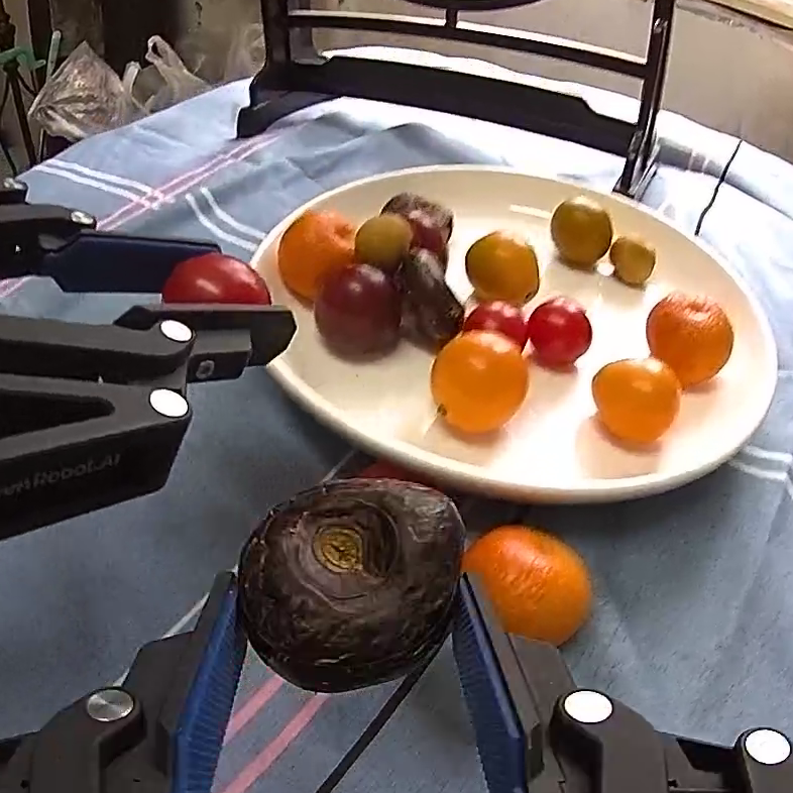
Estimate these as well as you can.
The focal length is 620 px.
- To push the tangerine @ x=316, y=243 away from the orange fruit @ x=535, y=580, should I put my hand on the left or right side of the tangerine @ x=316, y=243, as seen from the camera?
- Right.
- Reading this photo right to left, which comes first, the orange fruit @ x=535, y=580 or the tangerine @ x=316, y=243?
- The orange fruit.
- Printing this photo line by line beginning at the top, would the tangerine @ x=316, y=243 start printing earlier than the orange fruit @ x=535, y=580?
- Yes.
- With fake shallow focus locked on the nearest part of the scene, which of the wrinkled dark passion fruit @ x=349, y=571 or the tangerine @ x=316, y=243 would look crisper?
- The wrinkled dark passion fruit.
